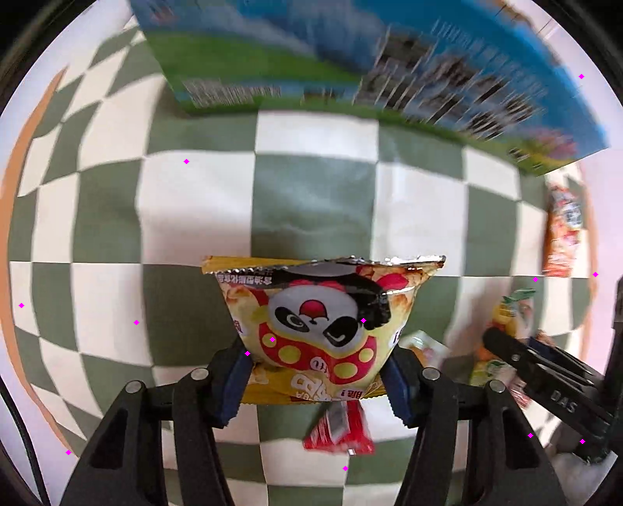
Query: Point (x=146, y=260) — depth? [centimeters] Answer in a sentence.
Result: Point (x=146, y=260) sits about 13.0cm away.
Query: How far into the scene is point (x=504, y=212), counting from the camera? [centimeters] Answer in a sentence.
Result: Point (x=504, y=212) sits about 15.8cm away.
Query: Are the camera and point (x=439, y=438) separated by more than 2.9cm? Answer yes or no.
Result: Yes.
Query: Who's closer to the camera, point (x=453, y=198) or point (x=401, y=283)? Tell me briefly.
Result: Point (x=401, y=283), by the look of it.
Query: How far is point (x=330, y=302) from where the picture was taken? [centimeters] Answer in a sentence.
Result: It's 7.0cm away.
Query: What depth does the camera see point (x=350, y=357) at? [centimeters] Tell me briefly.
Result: Approximately 7.8cm.
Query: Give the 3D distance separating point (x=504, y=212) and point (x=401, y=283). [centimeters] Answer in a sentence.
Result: The distance is about 17.2cm.
